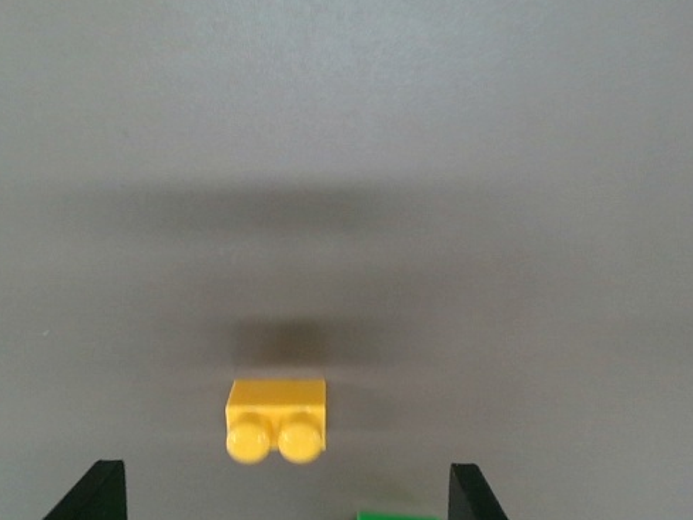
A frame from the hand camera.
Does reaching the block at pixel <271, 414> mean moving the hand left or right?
left
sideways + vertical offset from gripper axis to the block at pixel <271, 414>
2.3 centimeters to the left / 4.5 centimeters down
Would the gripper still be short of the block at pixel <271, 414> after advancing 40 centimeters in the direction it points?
no
